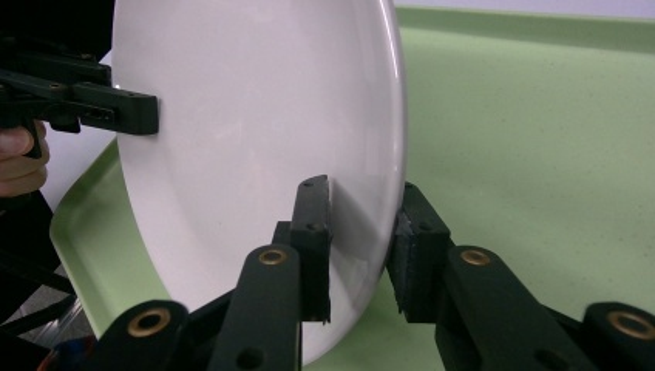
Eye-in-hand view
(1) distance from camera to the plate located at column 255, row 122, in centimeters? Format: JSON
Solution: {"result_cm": 14.2}
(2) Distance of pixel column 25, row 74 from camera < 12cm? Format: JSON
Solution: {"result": false}
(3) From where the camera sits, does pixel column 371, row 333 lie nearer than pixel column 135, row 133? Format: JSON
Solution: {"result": true}
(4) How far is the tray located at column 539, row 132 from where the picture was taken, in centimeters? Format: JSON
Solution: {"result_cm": 14.7}
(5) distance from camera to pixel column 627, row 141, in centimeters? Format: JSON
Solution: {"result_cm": 13.1}
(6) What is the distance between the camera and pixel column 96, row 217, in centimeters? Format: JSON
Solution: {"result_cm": 26.5}
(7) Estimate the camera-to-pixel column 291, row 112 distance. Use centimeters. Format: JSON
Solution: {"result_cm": 11.8}
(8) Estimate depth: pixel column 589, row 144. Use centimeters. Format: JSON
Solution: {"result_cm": 13.6}
